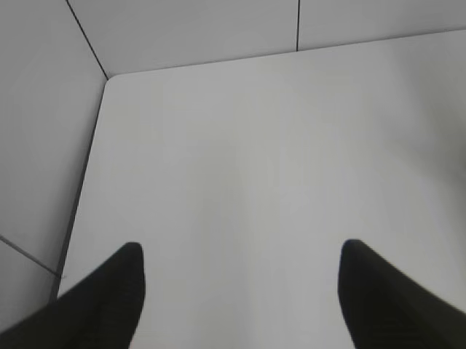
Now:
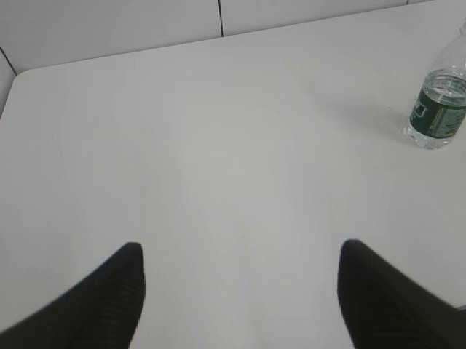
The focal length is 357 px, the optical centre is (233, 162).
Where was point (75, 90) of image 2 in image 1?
[159, 100]
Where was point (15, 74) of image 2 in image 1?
[106, 78]
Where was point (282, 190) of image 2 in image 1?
[344, 227]
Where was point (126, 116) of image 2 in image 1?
[204, 132]
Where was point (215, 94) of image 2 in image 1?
[287, 116]
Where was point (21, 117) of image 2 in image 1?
[114, 123]
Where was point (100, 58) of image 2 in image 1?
[181, 66]
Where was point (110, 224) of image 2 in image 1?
[190, 239]
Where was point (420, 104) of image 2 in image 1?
out of view
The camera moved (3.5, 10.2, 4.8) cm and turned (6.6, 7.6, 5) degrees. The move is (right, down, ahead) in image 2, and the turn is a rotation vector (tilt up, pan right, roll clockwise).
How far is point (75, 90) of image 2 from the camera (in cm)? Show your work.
In image 1: (159, 100)
Lens distortion: small
With the camera's turn undone = (159, 100) rotated by (-6.6, -7.6, -5) degrees = (106, 149)
Disparity in y = 149 - 90 = 59 px
Pixels from centre = 149 - 162 = -13 px
Depth = (focal length * move down - pixels from centre * move ahead) / disparity = (357 * 10.2 - (-13) * 4.8) / 59 = (3641.4 - (-62.4)) / 59 = 3703.8 / 59 = 62.8 cm
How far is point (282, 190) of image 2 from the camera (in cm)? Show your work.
In image 1: (344, 227)
Lens distortion: small
With the camera's turn undone = (344, 227) rotated by (-6.6, -7.6, -5) degrees = (303, 260)
Disparity in y = 260 - 190 = 70 px
Pixels from centre = 260 - 162 = 98 px
Depth = (focal length * move down - pixels from centre * move ahead) / disparity = (357 * 10.2 - 98 * 4.8) / 70 = (3641.4 - 470.4) / 70 = 3171 / 70 = 45.3 cm
